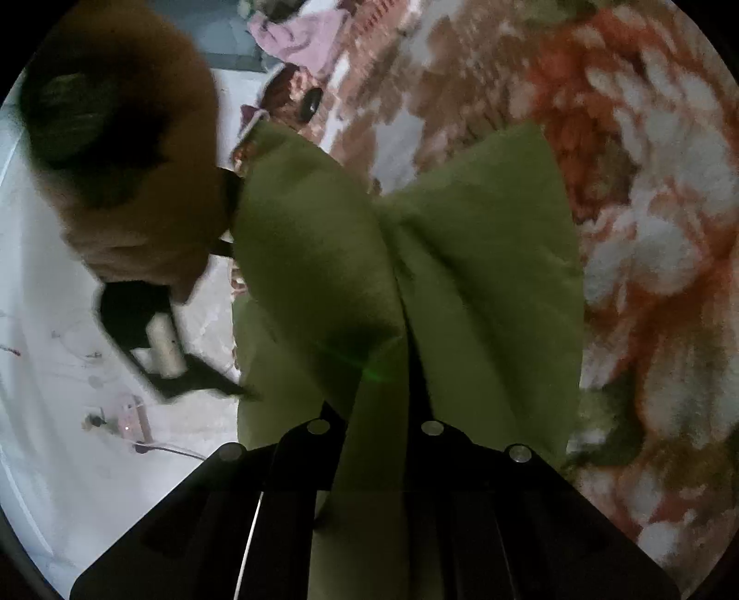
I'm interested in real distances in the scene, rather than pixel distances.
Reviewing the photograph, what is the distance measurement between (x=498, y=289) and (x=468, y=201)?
4.9cm

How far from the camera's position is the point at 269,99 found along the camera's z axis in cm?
60.5

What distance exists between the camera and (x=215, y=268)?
2.286ft

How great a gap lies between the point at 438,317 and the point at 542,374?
0.06m

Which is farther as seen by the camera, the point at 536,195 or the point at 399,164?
the point at 399,164

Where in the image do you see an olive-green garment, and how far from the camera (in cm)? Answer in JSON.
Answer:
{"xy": [462, 258], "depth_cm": 13.7}

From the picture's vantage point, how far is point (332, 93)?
0.44 metres

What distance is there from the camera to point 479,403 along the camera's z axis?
0.11 m

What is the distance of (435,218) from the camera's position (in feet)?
0.49

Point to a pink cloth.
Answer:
(300, 36)

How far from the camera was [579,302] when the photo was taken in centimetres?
9.4

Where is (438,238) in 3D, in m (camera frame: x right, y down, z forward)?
(0.034, -0.036, 0.147)

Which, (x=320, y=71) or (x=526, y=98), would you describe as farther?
(x=320, y=71)

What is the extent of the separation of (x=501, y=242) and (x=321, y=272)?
83 millimetres

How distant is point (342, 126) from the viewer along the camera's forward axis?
0.37 meters

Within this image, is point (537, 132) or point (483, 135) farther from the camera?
point (483, 135)

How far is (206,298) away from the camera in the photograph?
0.69m

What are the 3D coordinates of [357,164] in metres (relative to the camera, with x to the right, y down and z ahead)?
(-0.021, -0.162, 0.299)

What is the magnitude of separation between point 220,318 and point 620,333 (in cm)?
82.3
